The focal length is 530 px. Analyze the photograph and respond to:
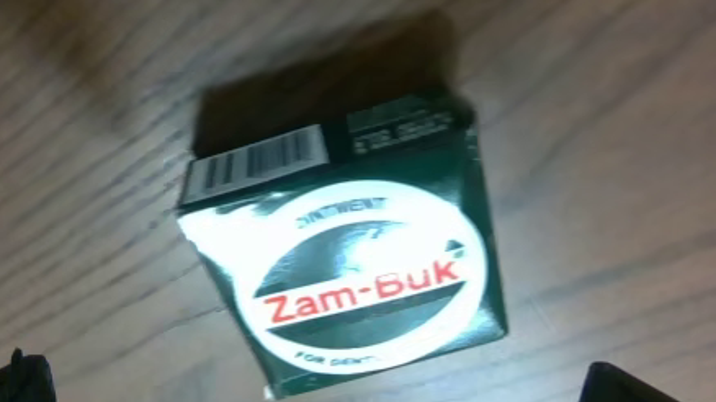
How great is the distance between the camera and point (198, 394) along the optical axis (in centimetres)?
16.9

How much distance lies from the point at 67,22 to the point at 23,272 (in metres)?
0.07

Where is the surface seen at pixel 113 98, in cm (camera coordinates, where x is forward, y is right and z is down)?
(11.4, -5.4, -2.3)

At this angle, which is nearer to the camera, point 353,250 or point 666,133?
point 353,250

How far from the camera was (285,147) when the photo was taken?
0.373 ft

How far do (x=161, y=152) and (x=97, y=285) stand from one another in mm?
47

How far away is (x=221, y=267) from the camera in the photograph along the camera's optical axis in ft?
0.36

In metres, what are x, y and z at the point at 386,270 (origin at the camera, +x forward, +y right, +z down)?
(0.113, 0.006, 0.015)

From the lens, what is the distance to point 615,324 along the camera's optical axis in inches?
6.84

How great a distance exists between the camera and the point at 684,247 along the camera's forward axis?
6.26 inches

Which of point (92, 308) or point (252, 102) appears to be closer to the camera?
point (252, 102)

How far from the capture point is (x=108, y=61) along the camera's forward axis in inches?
4.31

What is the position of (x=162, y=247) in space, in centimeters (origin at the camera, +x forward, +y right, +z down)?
(13.6, -5.2, 1.2)

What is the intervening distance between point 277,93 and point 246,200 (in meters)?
0.03

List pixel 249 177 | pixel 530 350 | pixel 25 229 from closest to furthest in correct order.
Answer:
1. pixel 249 177
2. pixel 25 229
3. pixel 530 350

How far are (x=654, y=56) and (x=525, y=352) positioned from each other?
3.81 inches

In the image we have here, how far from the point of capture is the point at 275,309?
0.12 metres

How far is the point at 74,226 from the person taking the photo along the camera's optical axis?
13.0 cm

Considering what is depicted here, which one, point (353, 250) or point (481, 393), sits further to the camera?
point (481, 393)

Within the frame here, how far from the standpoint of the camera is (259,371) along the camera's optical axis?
0.17 m

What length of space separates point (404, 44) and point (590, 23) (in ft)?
0.13

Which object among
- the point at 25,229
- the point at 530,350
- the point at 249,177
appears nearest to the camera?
the point at 249,177

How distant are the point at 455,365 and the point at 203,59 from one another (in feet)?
0.41
